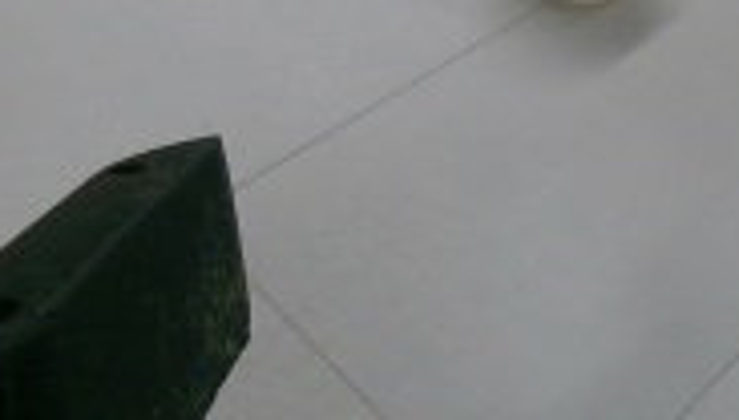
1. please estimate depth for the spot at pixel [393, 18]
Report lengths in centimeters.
approximately 21.2 centimeters
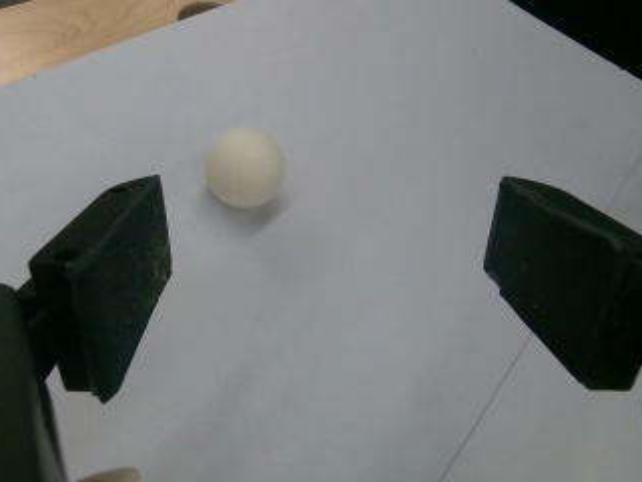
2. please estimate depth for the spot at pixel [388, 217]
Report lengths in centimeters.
approximately 24.7 centimeters
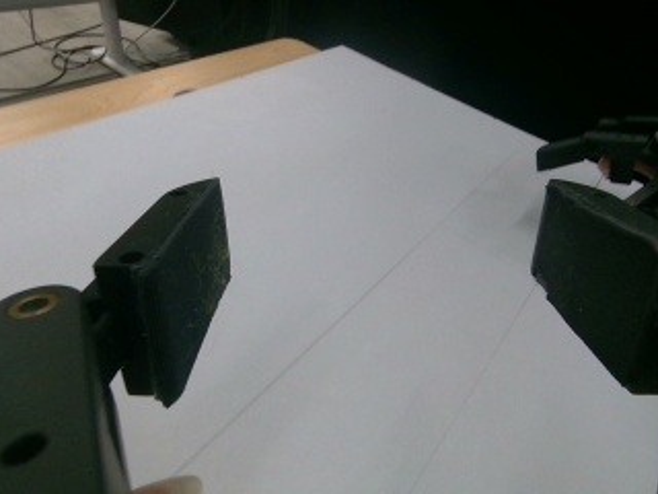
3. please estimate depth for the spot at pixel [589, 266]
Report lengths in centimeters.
approximately 8.9 centimeters
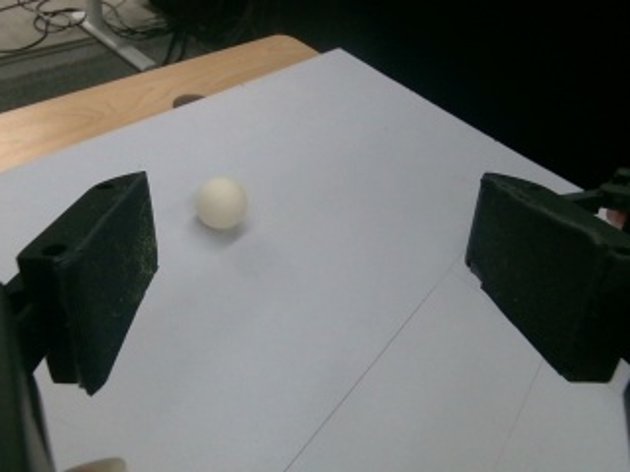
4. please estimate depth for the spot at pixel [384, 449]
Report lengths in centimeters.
approximately 25.3 centimeters
